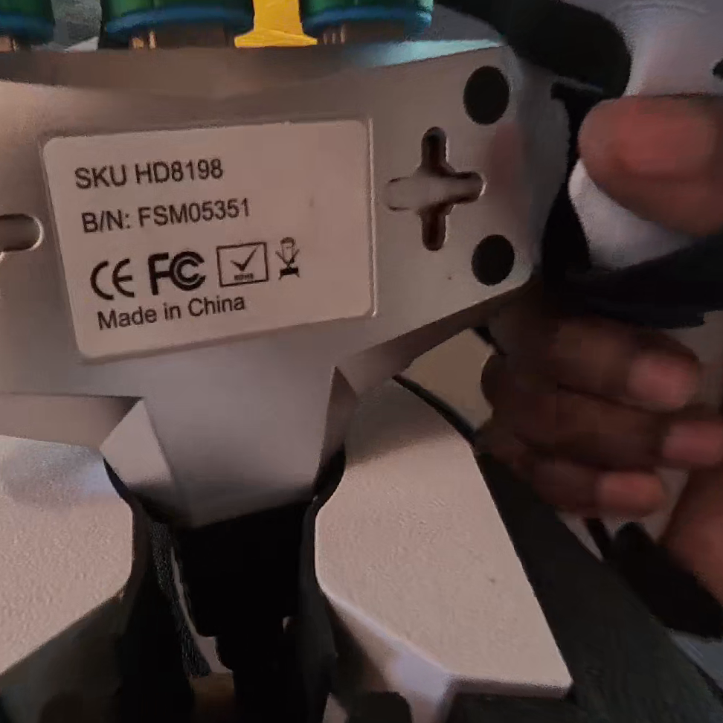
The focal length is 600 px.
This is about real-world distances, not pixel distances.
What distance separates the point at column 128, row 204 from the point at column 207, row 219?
10 millimeters
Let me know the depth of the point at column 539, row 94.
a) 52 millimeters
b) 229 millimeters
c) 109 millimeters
c
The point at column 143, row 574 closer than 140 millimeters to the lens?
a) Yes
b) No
a
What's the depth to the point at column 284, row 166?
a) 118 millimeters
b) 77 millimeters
b
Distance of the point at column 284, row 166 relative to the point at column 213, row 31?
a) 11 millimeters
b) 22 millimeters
b
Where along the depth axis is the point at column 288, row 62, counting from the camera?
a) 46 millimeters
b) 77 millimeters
b
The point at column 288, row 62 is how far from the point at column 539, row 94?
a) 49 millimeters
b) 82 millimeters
a
